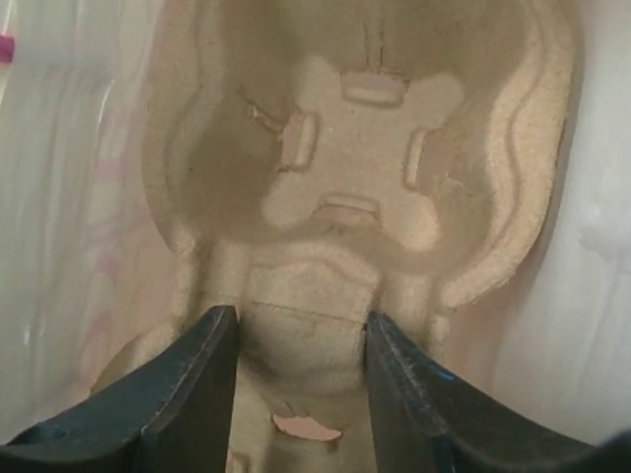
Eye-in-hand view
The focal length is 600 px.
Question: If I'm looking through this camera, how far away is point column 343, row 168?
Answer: 18 centimetres

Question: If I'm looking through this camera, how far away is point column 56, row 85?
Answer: 11 centimetres

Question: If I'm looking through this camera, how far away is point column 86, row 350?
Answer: 14 centimetres

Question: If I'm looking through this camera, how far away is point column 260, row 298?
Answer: 15 centimetres

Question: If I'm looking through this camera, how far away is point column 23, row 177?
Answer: 11 centimetres

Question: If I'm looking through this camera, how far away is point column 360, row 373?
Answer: 14 centimetres

